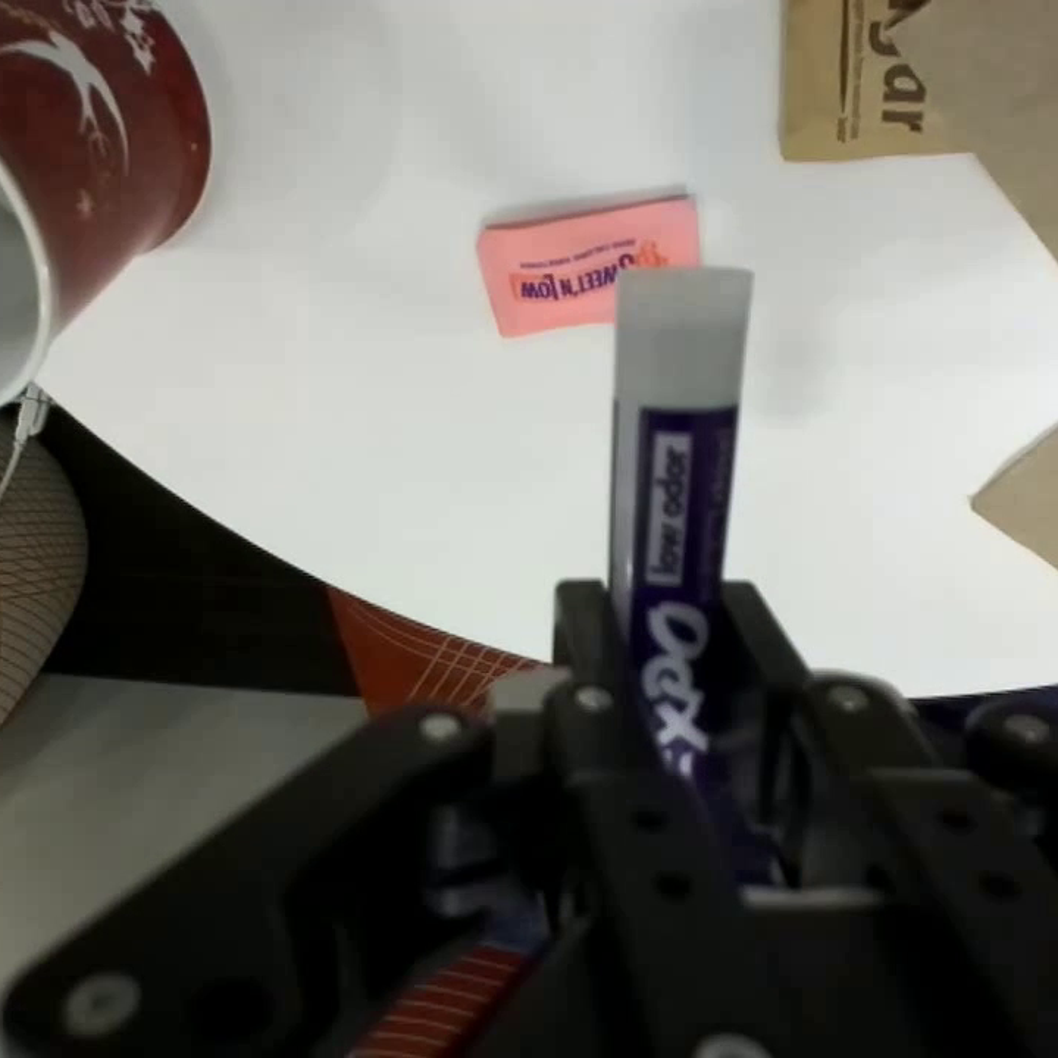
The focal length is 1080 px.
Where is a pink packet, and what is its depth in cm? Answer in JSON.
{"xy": [557, 259], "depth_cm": 30.2}
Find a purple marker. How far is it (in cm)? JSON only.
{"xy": [681, 328], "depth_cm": 14.7}
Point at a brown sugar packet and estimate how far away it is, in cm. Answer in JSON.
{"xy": [857, 105], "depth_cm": 26.4}
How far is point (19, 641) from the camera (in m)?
1.345
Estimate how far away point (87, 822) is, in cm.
138.1
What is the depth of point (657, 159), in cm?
28.2
